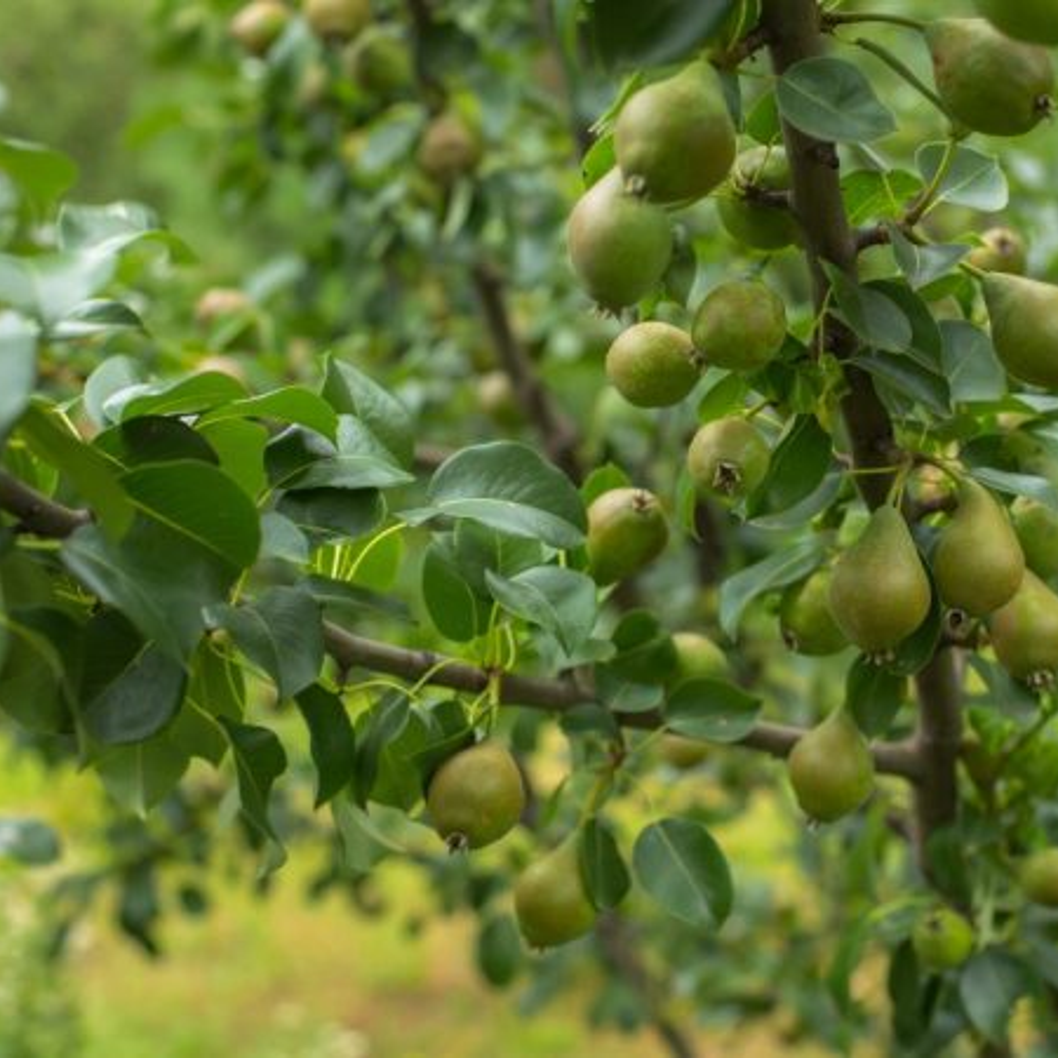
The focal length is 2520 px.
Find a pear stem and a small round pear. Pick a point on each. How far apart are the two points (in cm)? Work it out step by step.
Pear stem: at (904, 74), depth ~ 105.0 cm
Small round pear: at (617, 243), depth ~ 99.5 cm
Gap in the image plane ~ 14.1 cm
Depth gap = 105.0 - 99.5 = 5.5 cm
Straight-line distance = sqrt(gap in the image plane**2 + depth gap**2) = sqrt(14.1**2 + 5.5**2) = 15.1 cm
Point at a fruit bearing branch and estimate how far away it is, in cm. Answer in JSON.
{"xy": [445, 668], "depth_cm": 119.4}
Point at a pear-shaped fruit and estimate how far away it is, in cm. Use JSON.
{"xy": [880, 586], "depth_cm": 107.2}
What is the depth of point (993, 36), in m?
1.022
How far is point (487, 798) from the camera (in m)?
1.127
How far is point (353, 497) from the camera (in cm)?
112.8
